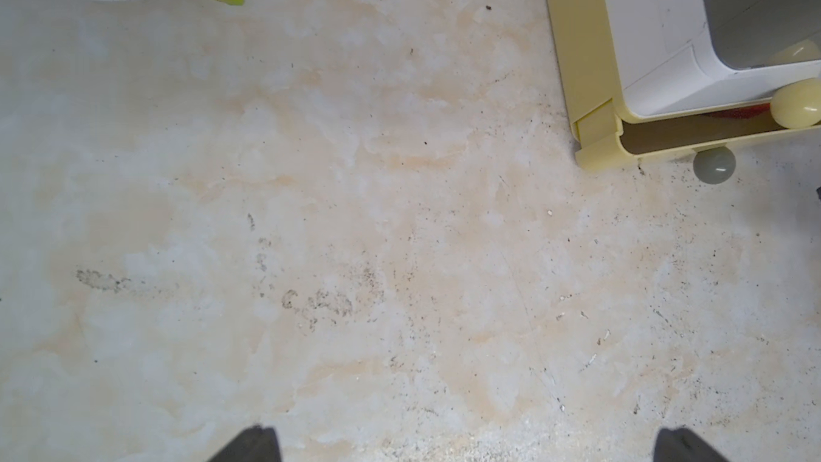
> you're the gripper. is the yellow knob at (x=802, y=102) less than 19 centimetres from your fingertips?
no
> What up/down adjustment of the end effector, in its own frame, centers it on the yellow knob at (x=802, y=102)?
up: 3.3 centimetres
